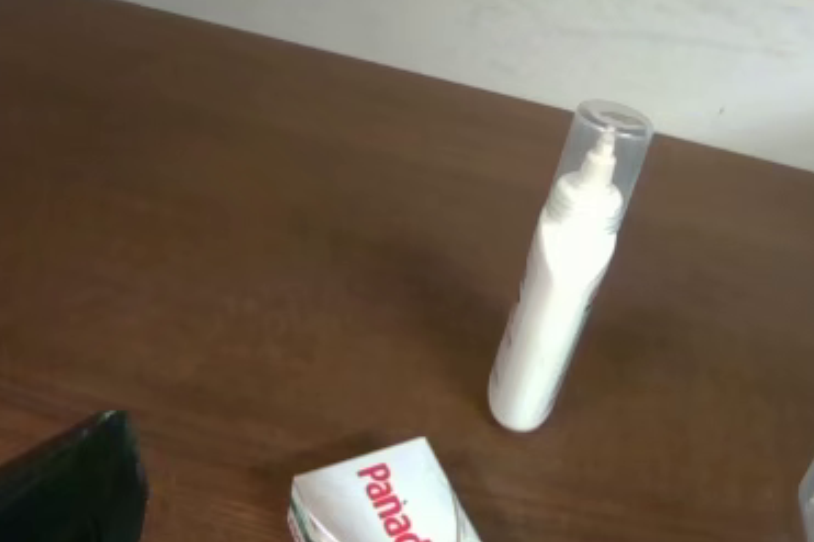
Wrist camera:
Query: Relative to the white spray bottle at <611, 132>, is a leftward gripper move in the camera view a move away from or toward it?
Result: away from
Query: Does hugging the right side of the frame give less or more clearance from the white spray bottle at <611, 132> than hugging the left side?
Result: less
